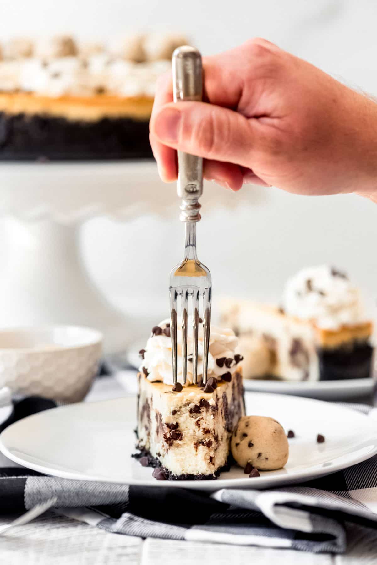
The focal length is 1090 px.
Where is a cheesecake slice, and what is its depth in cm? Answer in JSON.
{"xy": [188, 408], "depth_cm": 60.8}
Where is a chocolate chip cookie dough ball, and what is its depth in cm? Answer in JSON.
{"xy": [260, 443], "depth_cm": 60.8}
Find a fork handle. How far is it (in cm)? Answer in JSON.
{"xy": [186, 160], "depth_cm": 59.5}
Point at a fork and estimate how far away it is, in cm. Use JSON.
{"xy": [188, 192], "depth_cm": 59.3}
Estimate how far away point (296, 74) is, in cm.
58.0
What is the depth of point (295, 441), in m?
0.658
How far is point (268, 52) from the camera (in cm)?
58.0
